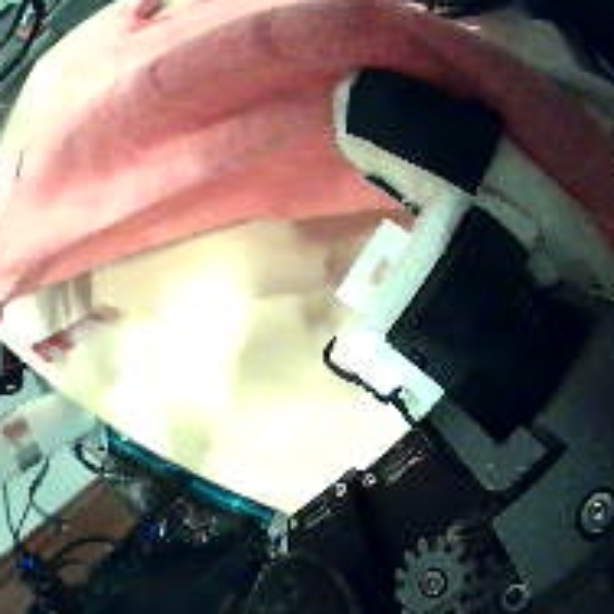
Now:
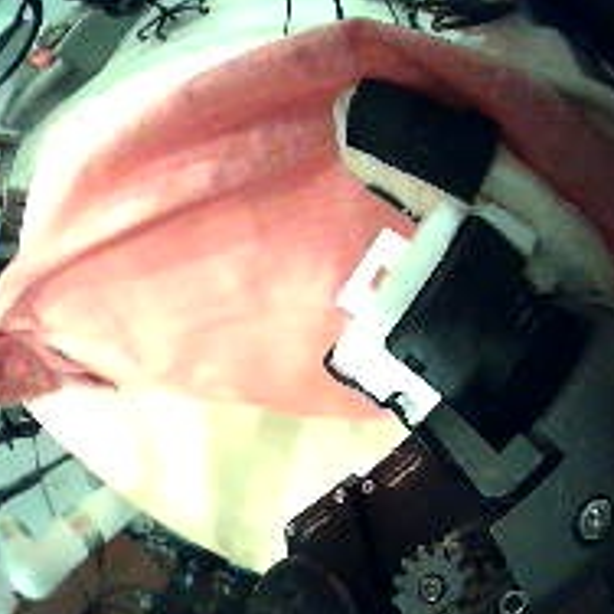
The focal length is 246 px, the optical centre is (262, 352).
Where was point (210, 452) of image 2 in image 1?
[144, 273]
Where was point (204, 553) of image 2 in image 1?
[164, 478]
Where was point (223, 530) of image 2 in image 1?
[168, 415]
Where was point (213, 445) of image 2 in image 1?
[147, 260]
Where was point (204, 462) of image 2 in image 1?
[137, 294]
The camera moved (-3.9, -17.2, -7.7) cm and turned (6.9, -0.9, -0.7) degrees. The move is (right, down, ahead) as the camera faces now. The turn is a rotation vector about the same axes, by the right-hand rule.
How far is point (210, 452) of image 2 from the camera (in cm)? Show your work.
Same point in image 1: (144, 273)
Lens distortion: too large to triangulate
Estimated depth ≈ 29.1 cm
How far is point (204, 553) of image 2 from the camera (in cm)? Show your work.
Same point in image 1: (164, 478)
Lens distortion: too large to triangulate
Estimated depth ≈ 42.0 cm
